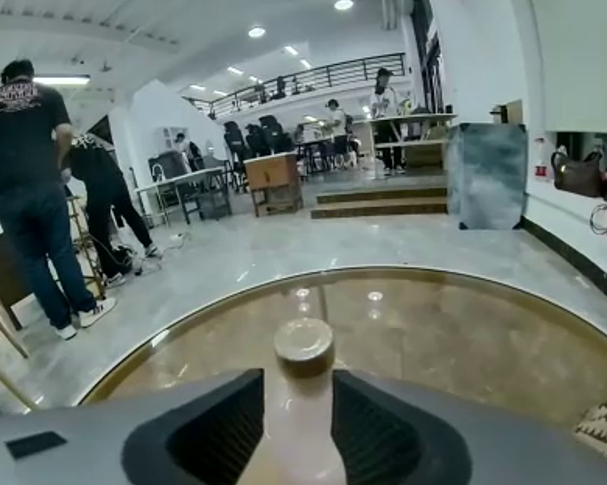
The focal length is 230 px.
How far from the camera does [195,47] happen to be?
9.416ft

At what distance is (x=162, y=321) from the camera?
1.093 m

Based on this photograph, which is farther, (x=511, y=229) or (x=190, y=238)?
(x=190, y=238)

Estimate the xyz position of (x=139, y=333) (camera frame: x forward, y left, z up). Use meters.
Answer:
(1.010, 0.840, -0.458)

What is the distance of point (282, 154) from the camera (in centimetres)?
272.2

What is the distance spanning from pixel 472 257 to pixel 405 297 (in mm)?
1218

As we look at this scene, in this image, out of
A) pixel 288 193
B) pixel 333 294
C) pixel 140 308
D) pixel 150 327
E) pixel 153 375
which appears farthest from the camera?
pixel 288 193

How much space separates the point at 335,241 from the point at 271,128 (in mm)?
2469

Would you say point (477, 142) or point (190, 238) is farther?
point (190, 238)

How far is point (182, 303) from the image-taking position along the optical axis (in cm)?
123.8

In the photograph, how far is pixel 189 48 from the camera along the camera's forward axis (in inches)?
112.86

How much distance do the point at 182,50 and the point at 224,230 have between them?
299.7 centimetres

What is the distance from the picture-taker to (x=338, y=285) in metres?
0.377

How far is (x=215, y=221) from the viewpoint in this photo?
3.362 m

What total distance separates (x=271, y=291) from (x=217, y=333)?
0.107m

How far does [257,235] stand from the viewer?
2300 millimetres

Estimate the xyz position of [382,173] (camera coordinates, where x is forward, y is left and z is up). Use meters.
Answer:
(3.337, -1.159, 1.028)
